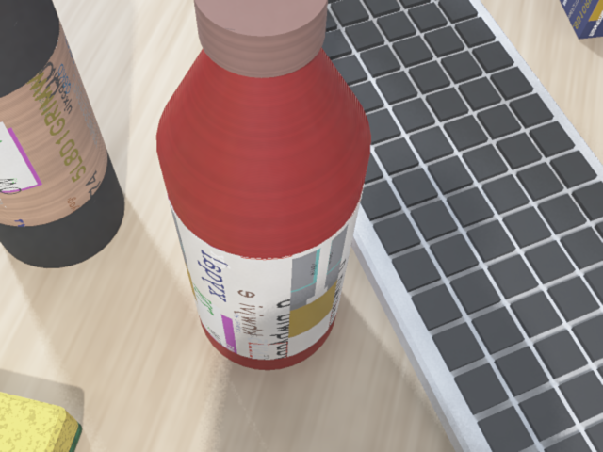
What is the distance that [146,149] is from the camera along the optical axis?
0.35 metres

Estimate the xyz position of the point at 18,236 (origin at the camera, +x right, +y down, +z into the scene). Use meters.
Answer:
(-0.118, 0.005, 0.288)

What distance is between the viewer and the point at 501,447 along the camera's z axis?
266mm

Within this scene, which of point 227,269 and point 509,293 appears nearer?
point 227,269

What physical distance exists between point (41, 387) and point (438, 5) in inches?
11.07

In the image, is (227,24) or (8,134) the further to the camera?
(8,134)

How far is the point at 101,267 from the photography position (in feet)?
1.03

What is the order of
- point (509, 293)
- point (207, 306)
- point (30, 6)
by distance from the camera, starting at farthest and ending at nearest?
point (509, 293)
point (207, 306)
point (30, 6)

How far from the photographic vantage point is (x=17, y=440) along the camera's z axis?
0.25 meters

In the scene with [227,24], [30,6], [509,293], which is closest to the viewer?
[227,24]

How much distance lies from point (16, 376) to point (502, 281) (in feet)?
0.69

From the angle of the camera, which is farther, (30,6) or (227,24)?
(30,6)

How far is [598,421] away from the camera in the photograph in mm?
275

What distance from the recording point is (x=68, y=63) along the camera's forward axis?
240 millimetres

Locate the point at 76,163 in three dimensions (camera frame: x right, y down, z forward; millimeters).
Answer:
(-86, -24, 266)

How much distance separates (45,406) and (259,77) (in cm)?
16.7

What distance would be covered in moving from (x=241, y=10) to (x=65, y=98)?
0.12 metres

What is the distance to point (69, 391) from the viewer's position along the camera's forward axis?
0.945 ft

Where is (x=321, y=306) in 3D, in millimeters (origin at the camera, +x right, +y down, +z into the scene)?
(7, 29, 252)

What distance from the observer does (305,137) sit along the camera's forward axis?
0.17 meters

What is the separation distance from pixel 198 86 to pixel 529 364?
0.19 meters

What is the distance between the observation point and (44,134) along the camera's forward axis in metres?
0.24

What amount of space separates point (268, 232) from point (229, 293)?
0.159 ft
